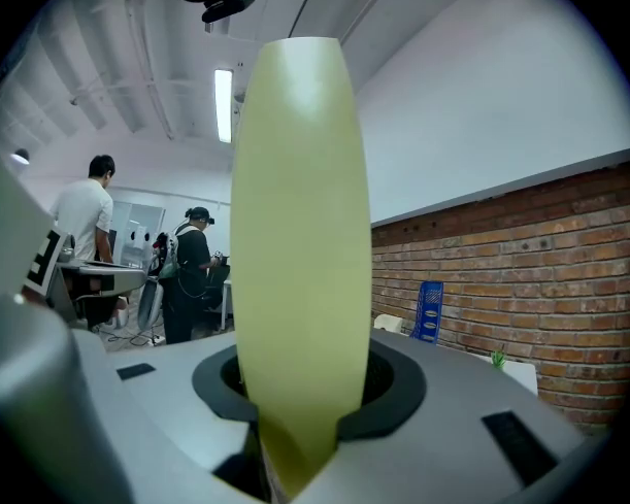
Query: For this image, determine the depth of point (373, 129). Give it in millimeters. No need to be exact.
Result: roughly 1043 millimeters
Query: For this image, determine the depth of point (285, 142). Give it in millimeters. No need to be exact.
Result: roughly 59 millimeters
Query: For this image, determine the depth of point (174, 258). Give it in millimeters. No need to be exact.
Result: roughly 977 millimeters
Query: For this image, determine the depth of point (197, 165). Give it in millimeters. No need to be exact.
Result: roughly 2317 millimeters
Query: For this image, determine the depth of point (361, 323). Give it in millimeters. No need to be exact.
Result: roughly 62 millimeters
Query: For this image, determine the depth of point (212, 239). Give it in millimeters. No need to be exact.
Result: roughly 2494 millimeters
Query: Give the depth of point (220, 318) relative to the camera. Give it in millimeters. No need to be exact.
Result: roughly 2282 millimeters
